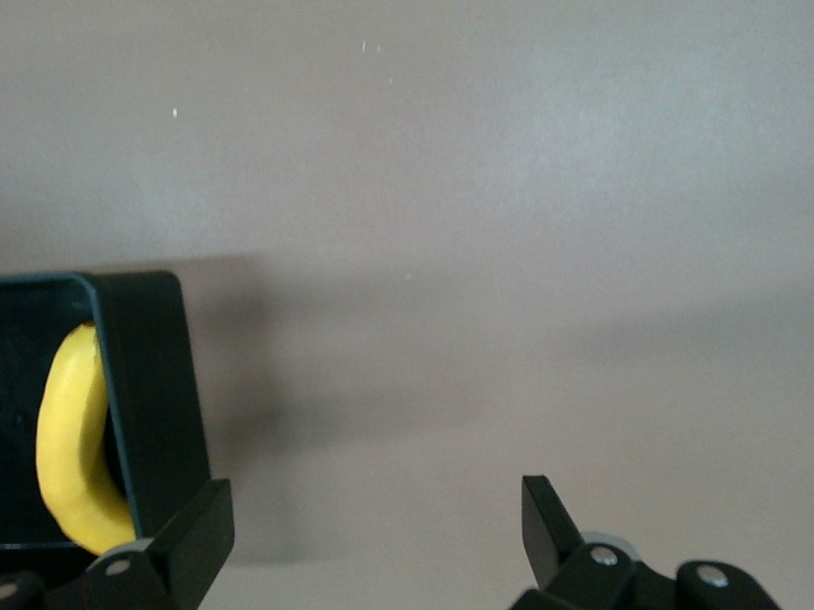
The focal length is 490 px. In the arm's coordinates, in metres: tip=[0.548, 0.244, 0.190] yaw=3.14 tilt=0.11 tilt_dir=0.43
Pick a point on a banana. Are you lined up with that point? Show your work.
Banana: pixel (83, 498)
Going straight down, the gripper lands at: (419, 346)
Offset right in the image ~ -0.246 m
Offset up in the image ~ -0.109 m
Image right, in the arm's axes = (cos(yaw), sin(yaw)) = (cos(3.14), sin(3.14)) = (-1.000, 0.002)
Image up, in the arm's axes = (-sin(yaw), cos(yaw)) = (-0.002, -1.000)
Move = offset right * image right + offset up * image up = -0.246 * (-1.000, 0.002) + (-0.109) * (-0.002, -1.000) = (0.246, 0.109) m
New position = tip + move = (0.548, 0.244) + (0.246, 0.109) = (0.794, 0.353) m
Length of the move = sqrt(0.246**2 + 0.109**2) = 0.269 m
Lined up (within 0.02 m)? 0.269 >= 0.02, so no
